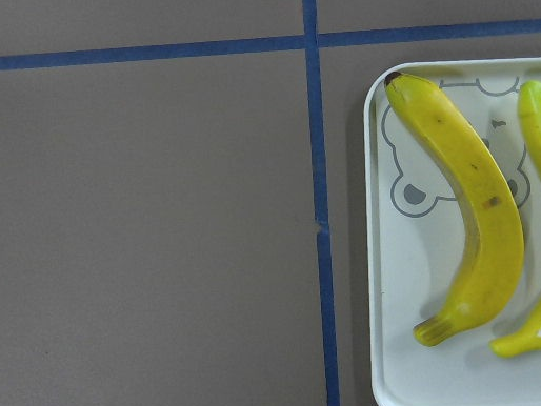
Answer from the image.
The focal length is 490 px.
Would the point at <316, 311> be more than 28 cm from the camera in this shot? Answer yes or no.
Yes
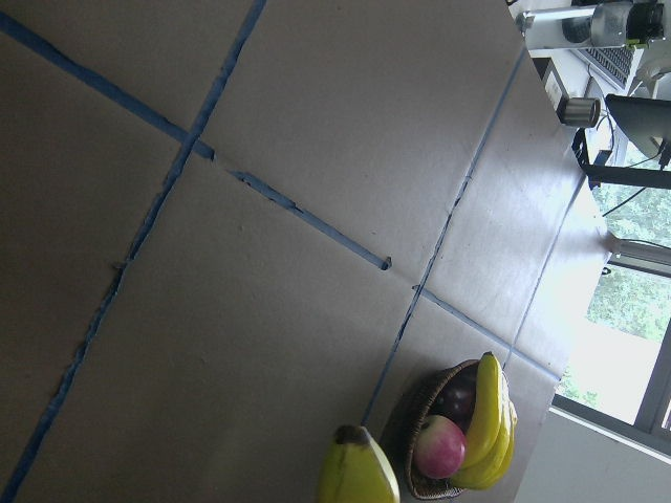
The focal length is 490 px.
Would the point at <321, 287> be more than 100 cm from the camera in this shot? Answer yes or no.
No
